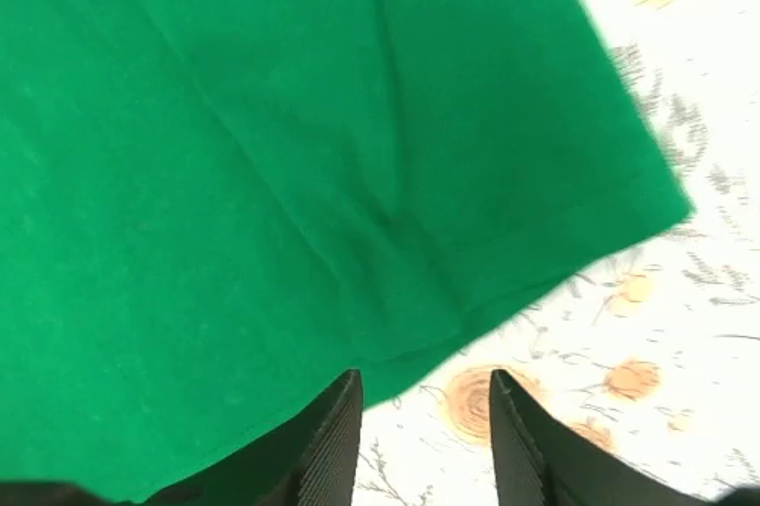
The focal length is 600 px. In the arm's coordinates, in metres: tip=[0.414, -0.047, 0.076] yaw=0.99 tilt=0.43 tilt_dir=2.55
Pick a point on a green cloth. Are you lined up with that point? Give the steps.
Green cloth: pixel (253, 160)
Where the gripper would land: (423, 272)
Gap right in the picture ≈ -0.054 m
Gap up in the picture ≈ 0.039 m
Picture right, in the arm's axes = (cos(yaw), sin(yaw)) = (cos(0.99), sin(0.99)) = (0.549, 0.836)
Picture up, in the arm's axes = (-sin(yaw), cos(yaw)) = (-0.836, 0.549)
Move = gap right × picture right + gap up × picture up = -0.054 × (0.549, 0.836) + 0.039 × (-0.836, 0.549) = (-0.062, -0.024) m
Target = tip + move = (0.414, -0.047) + (-0.062, -0.024) = (0.352, -0.071) m
Distance to move = √((-0.062)² + (-0.024)²) = 0.066 m
Lined up (within 0.02 m)? 0.066 ≥ 0.02, so no
